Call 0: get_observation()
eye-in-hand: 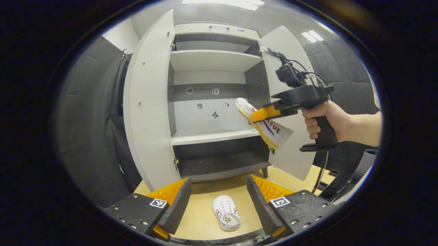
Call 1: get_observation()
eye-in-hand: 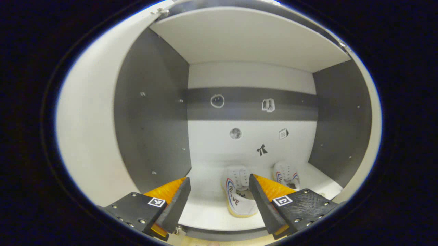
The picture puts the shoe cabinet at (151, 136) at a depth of 0.187m.
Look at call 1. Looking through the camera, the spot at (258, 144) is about 0.355m away.
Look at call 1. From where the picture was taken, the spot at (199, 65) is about 0.331m away.
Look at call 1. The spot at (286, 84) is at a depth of 0.309m.
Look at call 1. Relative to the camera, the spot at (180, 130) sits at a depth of 0.320m.
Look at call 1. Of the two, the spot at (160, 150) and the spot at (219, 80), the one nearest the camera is the spot at (160, 150).
